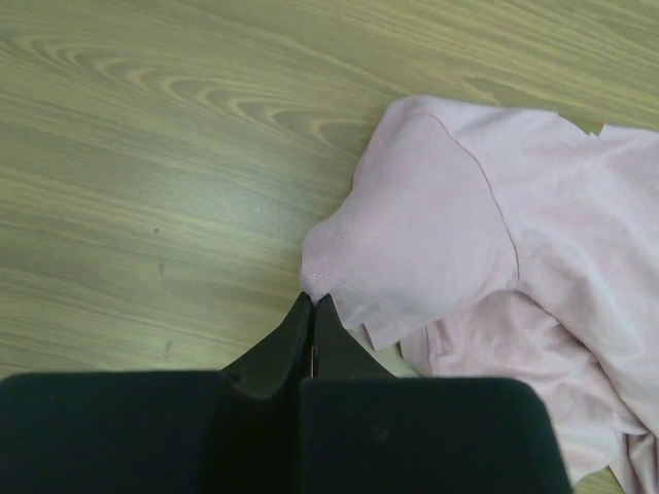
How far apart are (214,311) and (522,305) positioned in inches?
9.28

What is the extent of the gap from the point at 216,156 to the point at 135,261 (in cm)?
9.5

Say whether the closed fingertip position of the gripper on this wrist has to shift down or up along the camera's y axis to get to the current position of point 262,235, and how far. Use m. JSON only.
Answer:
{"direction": "up", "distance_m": 0.029}

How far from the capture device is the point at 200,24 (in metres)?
0.292

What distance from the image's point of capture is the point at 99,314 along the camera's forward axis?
0.926ft

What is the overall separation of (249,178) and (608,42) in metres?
0.331

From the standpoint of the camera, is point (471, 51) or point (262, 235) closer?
point (262, 235)

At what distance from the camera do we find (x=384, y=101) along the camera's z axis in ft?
1.033

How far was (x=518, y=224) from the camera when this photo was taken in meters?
0.306

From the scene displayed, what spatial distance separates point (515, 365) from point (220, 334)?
0.225 m

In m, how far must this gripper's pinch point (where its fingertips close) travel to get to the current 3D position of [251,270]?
0.159

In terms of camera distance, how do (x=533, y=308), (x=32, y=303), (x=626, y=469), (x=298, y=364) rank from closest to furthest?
(x=298, y=364), (x=32, y=303), (x=533, y=308), (x=626, y=469)

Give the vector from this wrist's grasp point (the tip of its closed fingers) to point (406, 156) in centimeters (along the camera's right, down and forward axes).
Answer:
(5.6, -8.2, 12.5)

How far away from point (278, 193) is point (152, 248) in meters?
0.099

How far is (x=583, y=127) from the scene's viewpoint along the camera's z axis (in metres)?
0.344

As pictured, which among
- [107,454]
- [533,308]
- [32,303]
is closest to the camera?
[107,454]

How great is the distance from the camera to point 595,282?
0.306 m

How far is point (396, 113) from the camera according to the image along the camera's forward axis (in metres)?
0.296

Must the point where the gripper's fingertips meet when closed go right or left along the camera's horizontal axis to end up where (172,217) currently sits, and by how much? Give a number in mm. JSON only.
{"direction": "left", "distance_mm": 110}

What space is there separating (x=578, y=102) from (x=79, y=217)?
0.408 metres

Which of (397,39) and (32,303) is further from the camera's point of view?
(397,39)

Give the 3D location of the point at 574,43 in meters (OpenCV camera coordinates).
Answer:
(0.207, -0.180, 0.342)

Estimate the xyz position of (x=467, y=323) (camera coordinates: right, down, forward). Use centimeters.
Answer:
(10.4, 5.4, 30.9)

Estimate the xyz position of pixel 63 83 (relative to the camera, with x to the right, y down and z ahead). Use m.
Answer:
(-0.188, -0.118, 0.278)

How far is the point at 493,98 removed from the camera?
0.330 m

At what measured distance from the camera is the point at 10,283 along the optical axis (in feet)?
0.897

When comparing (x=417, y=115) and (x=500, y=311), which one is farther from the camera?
(x=500, y=311)
